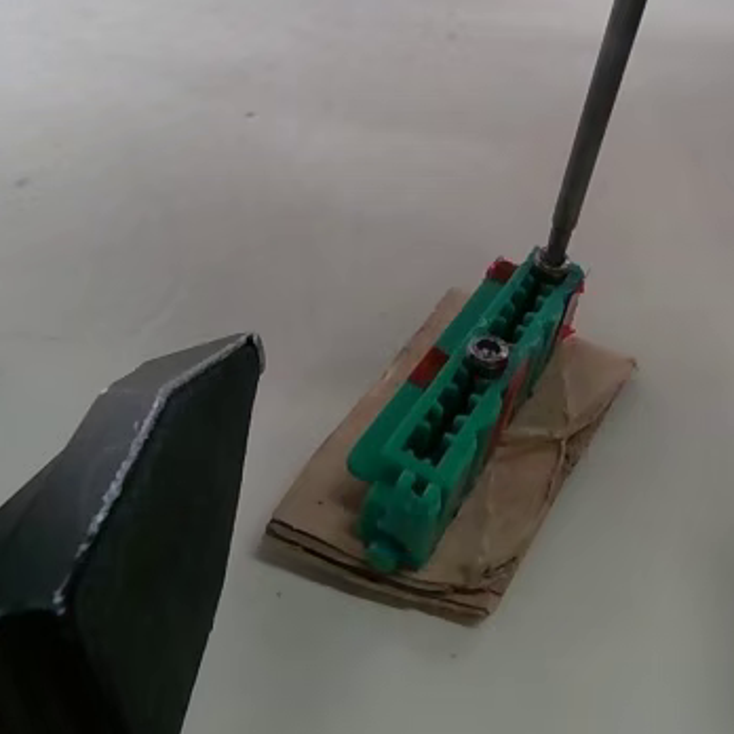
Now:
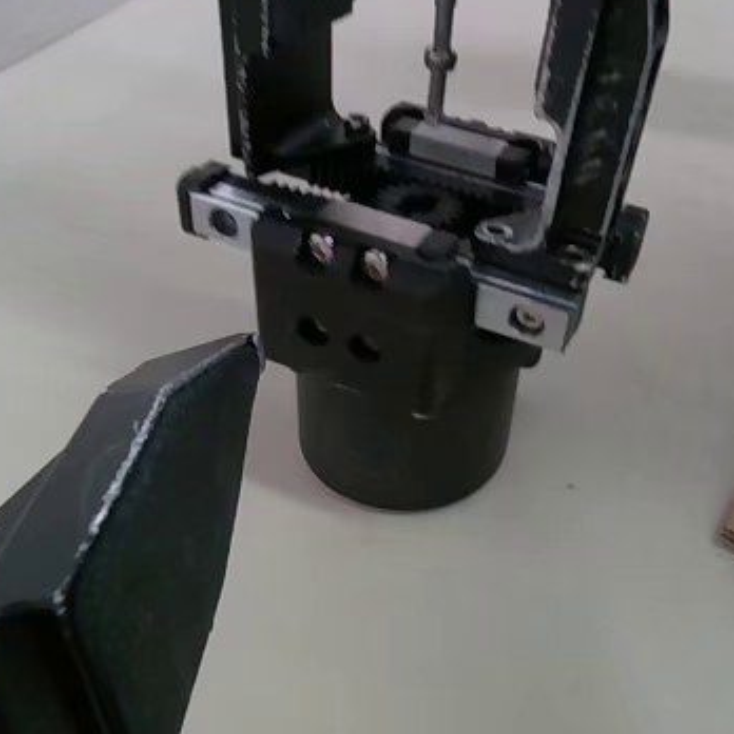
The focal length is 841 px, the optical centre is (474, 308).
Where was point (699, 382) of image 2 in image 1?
[295, 280]
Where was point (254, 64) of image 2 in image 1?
moved
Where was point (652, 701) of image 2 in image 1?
out of view
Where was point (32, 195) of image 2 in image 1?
out of view
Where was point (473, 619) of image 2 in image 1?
out of view
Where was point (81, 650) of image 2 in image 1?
on the gripper
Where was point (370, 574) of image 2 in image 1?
out of view
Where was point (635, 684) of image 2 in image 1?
out of view
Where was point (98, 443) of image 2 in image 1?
on the gripper
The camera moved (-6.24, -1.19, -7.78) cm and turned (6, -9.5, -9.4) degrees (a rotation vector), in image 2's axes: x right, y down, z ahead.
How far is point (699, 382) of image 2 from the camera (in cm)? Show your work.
Match in image 1: (295, 280)
Lens distortion: small
With the camera's turn undone = (295, 280) rotated by (-6, 9.5, 9.4) degrees = (436, 351)
Shift in x = 436 − 699 = -263 px
Pixels from centre = 436 − 474 = -38 px
Depth = (focal length × move right − pixels from centre × move ahead) ÷ shift = (841 × (-6.24) − (-38) × (-7.78)) ÷ (-263) = (-5247.84 − 295.64) ÷ (-263) = -5543.48 ÷ (-263) = 21.1 cm
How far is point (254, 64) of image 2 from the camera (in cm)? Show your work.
Match in image 1: it moved, so can't triangulate
Depth ≈ 13.6 cm
